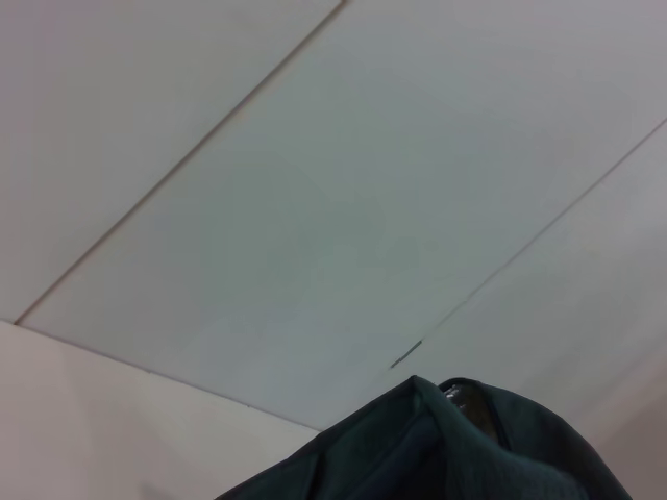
1. Point 608,288 vs point 278,413: is the first one nearer the camera? Answer yes or no.
No
2. camera to point 215,439 distance pls
No need to be exact.
48 centimetres
3. Is the gap between the camera and point 317,427 smaller than 200 centimetres? Answer yes or no.
Yes
